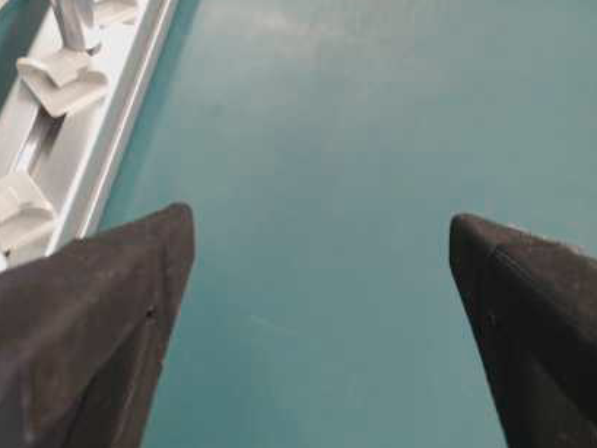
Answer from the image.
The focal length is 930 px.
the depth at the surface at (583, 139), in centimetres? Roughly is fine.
around 31 cm
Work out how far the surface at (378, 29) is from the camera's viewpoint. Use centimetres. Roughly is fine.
around 33 cm
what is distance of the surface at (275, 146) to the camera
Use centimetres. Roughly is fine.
around 30 cm
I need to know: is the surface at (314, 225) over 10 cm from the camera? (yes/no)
yes
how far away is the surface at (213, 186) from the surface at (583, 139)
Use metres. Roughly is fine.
around 0.12 m
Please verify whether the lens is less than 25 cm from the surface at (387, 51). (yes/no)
no
